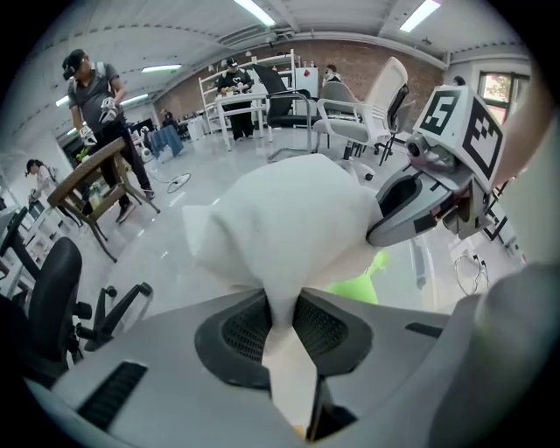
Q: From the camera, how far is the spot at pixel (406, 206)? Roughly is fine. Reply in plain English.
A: The estimated depth of the spot at pixel (406, 206) from the camera is 10 centimetres.
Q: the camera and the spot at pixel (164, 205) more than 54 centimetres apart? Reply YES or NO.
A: YES
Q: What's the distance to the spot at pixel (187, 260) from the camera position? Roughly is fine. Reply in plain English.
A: The depth of the spot at pixel (187, 260) is 61 centimetres.
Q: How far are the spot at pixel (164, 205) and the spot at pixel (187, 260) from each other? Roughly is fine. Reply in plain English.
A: Measured in 3D, the distance from the spot at pixel (164, 205) to the spot at pixel (187, 260) is 86 centimetres.
